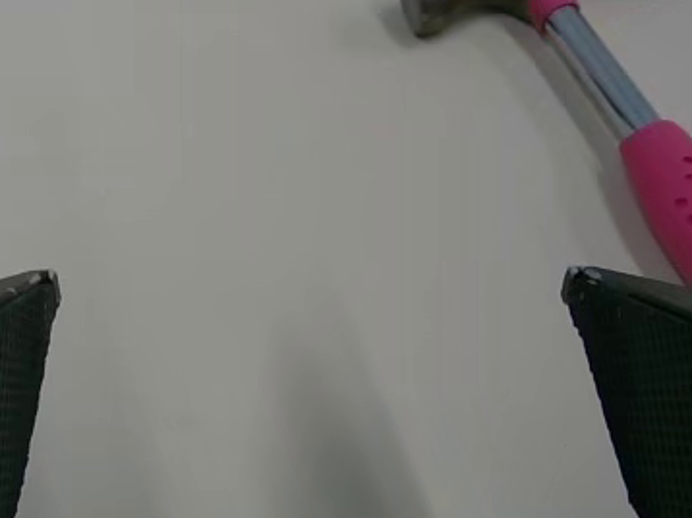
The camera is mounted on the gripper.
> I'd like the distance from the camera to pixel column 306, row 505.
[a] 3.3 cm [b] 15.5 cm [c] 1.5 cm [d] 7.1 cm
[b]
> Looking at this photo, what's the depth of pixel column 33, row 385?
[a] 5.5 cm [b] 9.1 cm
[b]
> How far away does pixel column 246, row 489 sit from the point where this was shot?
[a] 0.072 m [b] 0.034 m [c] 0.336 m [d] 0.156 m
[d]
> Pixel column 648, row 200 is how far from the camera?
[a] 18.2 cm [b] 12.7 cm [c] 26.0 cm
[a]
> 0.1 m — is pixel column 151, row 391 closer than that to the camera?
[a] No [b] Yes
[a]
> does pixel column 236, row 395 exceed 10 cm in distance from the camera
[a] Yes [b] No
[a]
